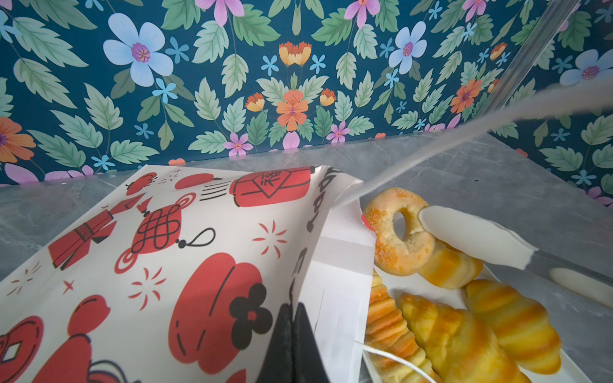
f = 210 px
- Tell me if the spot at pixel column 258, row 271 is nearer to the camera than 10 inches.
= yes
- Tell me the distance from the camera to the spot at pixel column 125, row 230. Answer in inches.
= 6.7
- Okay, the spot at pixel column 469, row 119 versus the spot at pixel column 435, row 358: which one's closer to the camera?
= spot at pixel column 435, row 358
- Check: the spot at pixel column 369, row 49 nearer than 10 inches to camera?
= no
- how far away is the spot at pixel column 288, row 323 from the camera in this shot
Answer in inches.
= 3.1
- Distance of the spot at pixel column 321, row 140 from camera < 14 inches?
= no
